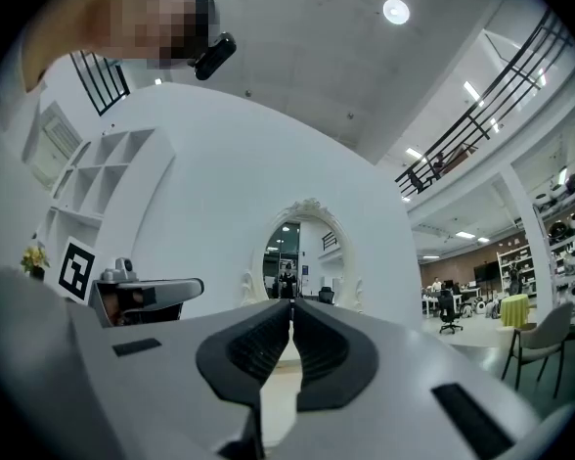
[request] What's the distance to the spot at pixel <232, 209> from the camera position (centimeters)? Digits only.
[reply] 79.0
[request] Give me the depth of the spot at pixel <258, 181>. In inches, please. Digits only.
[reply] 34.7
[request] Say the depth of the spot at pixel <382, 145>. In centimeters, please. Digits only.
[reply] 352.1
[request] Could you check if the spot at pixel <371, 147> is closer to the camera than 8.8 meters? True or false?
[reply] true
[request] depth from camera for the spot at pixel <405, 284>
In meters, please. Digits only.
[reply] 0.804
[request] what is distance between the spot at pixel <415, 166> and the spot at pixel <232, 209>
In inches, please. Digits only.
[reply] 152.4
